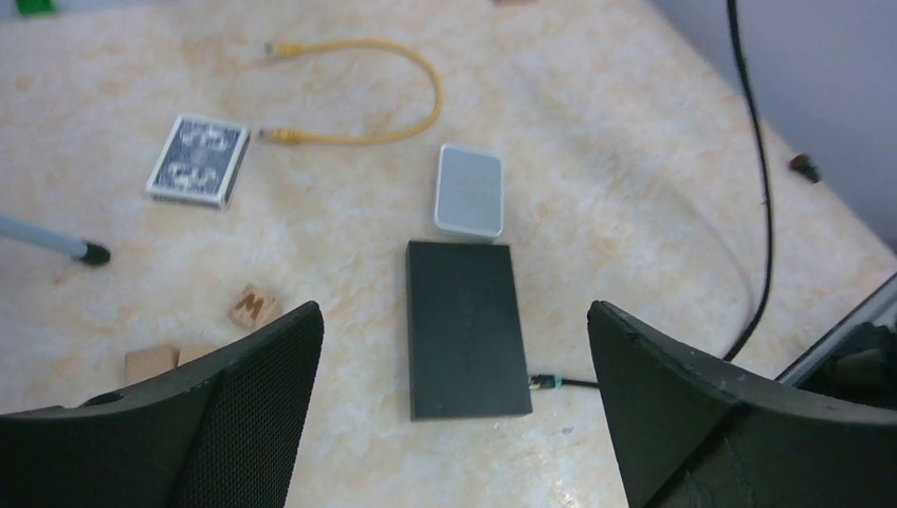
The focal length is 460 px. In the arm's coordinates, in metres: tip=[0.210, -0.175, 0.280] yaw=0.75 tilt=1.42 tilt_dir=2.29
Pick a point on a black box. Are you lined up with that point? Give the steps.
Black box: pixel (464, 327)
Spot straight below the gripper: (388, 443)
Offset right in the image ~ 0.056 m
Offset up in the image ~ 0.091 m
Image right, in the arm's axes = (cos(yaw), sin(yaw)) = (cos(0.75), sin(0.75)) = (0.732, 0.682)
Image up, in the arm's axes = (-sin(yaw), cos(yaw)) = (-0.682, 0.732)
Move = offset right * image right + offset up * image up = 0.056 * (0.732, 0.682) + 0.091 * (-0.682, 0.732) = (-0.021, 0.105) m
Target = tip + move = (0.210, -0.175) + (-0.021, 0.105) = (0.189, -0.070) m
Length of the move = sqrt((-0.021)**2 + 0.105**2) = 0.107 m
Lined up (within 0.02 m)? 0.107 >= 0.02, so no
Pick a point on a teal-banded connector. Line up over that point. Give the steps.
Teal-banded connector: pixel (542, 381)
Spot straight below the gripper: (388, 443)
Offset right in the image ~ 0.129 m
Offset up in the image ~ 0.052 m
Image right, in the arm's axes = (cos(yaw), sin(yaw)) = (cos(0.75), sin(0.75)) = (0.732, 0.682)
Image up, in the arm's axes = (-sin(yaw), cos(yaw)) = (-0.682, 0.732)
Move = offset right * image right + offset up * image up = 0.129 * (0.732, 0.682) + 0.052 * (-0.682, 0.732) = (0.059, 0.126) m
Target = tip + move = (0.210, -0.175) + (0.059, 0.126) = (0.269, -0.049) m
Length of the move = sqrt(0.059**2 + 0.126**2) = 0.139 m
Lined up before moving (within 0.02 m)? 0.139 >= 0.02, so no
